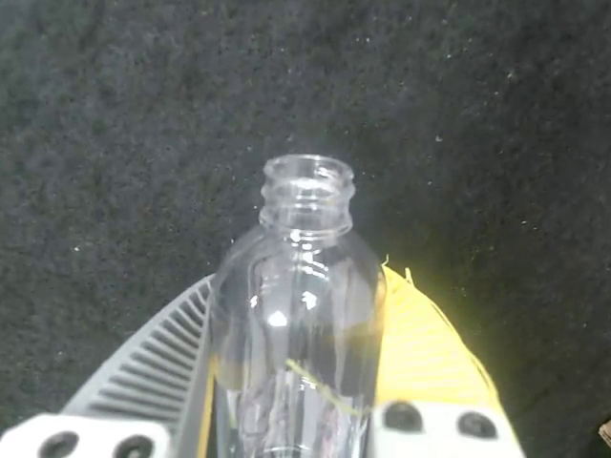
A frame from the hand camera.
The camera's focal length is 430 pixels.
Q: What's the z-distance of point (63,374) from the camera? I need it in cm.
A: around 14.8 cm
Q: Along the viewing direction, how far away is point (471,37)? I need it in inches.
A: around 4.7 in
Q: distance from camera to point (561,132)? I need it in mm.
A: around 128 mm
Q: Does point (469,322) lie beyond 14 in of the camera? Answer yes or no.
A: no
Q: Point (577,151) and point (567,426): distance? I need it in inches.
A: around 4.3 in
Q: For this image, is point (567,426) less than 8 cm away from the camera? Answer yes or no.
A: no
